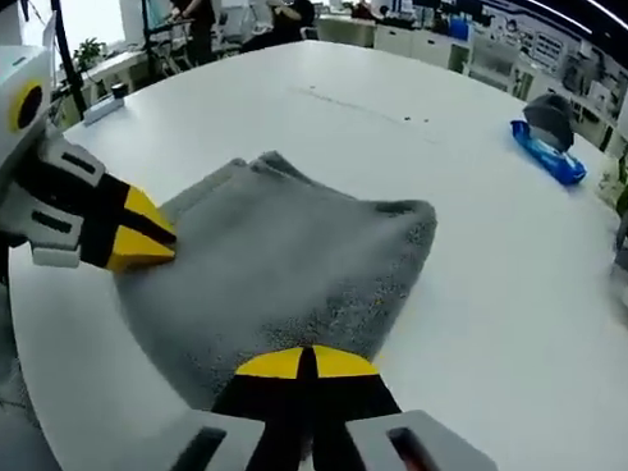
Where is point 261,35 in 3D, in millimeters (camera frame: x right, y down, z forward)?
(-475, -1918, 2039)

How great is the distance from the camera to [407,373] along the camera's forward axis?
5.82 inches

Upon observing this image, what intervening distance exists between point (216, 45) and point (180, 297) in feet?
11.805

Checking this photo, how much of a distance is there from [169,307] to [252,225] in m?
0.080

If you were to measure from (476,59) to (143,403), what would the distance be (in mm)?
2786

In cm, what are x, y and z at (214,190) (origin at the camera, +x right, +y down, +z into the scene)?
(-8.3, -3.8, 21.3)

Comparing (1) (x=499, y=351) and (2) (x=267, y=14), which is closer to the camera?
(1) (x=499, y=351)

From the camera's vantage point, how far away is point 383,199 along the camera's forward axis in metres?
0.253

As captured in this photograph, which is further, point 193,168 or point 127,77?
point 127,77

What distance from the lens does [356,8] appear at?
2.730 m

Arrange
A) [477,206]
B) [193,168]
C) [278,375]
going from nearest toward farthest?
1. [278,375]
2. [477,206]
3. [193,168]

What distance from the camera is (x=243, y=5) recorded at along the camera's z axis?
98.49 inches

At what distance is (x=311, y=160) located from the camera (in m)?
0.294

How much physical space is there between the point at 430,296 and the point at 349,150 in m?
0.200

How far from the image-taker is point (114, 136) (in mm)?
373

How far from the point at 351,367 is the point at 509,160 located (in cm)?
41.1

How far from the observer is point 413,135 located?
35.1cm

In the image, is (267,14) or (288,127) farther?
(267,14)

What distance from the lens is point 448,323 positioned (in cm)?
17.0

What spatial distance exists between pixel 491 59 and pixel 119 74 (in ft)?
11.874

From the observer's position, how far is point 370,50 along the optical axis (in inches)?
32.18

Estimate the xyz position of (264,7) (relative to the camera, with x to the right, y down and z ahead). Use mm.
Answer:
(-603, -2985, 2557)

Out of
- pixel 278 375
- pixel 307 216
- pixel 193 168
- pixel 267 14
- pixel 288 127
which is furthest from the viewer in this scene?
pixel 267 14
